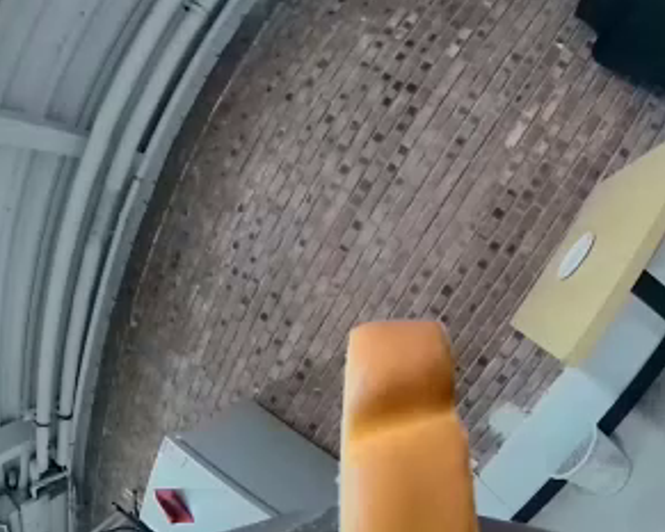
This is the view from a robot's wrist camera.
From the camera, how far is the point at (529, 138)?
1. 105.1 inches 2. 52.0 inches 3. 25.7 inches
2. 52.0 inches
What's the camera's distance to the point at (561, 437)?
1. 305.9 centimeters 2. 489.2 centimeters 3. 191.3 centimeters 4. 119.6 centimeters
4. 119.6 centimeters
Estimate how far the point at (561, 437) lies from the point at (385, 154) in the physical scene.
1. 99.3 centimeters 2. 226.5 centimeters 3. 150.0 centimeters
3. 150.0 centimeters
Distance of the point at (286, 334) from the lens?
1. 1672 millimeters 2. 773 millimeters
1. 1672 millimeters
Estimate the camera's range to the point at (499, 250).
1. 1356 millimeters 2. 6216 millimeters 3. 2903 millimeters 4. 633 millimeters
1. 1356 millimeters
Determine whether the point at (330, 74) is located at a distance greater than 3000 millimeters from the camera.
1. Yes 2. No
2. No
